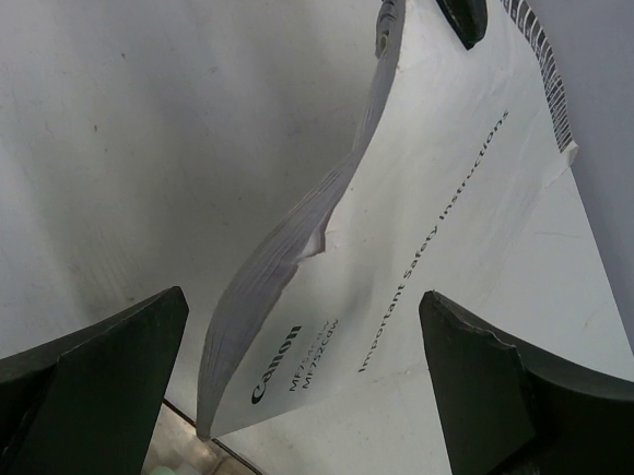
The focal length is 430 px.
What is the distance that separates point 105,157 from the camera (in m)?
0.23

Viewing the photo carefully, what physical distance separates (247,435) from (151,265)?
11.4cm

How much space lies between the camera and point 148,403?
11.8 centimetres

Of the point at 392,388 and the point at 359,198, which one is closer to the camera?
the point at 359,198

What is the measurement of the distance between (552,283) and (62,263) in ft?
1.35

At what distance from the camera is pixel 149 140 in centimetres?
24.5

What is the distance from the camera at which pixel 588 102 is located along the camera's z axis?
17.16 inches

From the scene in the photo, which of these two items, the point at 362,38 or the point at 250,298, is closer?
the point at 250,298

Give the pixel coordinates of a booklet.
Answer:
[407, 236]

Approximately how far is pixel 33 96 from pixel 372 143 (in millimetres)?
193

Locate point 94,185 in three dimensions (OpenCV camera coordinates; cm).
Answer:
(-11.8, -2.8, 22.8)

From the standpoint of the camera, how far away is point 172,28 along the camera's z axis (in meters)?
0.26

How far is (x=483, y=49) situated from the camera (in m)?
0.15

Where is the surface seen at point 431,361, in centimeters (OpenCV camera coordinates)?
(3.7, 4.0, 13.5)

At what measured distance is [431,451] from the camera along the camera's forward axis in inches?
12.35

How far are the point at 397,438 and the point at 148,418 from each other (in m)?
0.23

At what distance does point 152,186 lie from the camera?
0.24 m

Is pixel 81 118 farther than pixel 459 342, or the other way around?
pixel 81 118
